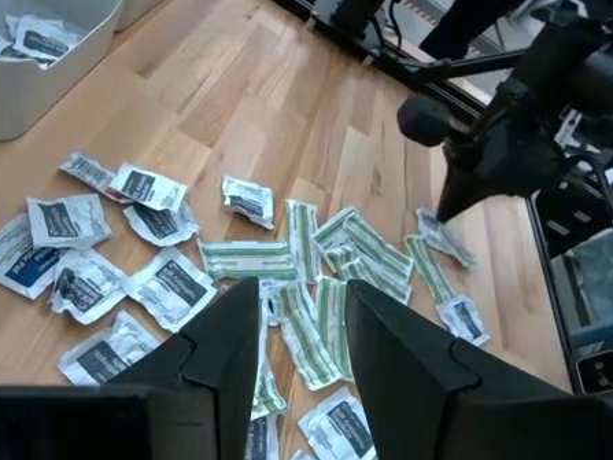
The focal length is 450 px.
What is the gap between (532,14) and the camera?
0.417 meters

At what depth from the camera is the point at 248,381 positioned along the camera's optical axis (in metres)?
0.083

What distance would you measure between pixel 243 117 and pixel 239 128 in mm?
20

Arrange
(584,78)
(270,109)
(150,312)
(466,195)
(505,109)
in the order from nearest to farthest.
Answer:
1. (150,312)
2. (584,78)
3. (505,109)
4. (466,195)
5. (270,109)

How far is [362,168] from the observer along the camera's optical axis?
1.749 ft

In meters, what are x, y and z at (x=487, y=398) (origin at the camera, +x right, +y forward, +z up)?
(0.022, 0.057, -0.021)

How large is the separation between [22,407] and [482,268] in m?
0.558

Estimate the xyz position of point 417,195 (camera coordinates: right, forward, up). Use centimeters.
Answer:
(13.5, 56.1, 4.2)

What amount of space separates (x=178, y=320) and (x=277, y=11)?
21.10 inches

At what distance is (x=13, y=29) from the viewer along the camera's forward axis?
0.366m

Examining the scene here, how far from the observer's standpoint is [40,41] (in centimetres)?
37.4

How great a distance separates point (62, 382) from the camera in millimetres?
244

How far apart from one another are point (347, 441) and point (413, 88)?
587 mm

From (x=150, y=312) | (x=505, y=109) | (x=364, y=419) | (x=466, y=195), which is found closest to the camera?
(x=150, y=312)

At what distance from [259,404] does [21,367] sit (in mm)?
147

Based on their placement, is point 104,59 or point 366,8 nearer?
point 104,59

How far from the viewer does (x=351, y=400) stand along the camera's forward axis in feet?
1.113

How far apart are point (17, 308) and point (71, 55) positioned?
197mm

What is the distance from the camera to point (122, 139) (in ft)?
1.217

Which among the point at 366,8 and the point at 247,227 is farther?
the point at 366,8

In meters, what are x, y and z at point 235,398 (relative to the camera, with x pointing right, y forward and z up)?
(-0.011, 0.068, -0.026)

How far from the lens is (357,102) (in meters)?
0.625

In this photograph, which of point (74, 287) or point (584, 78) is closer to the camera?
point (74, 287)
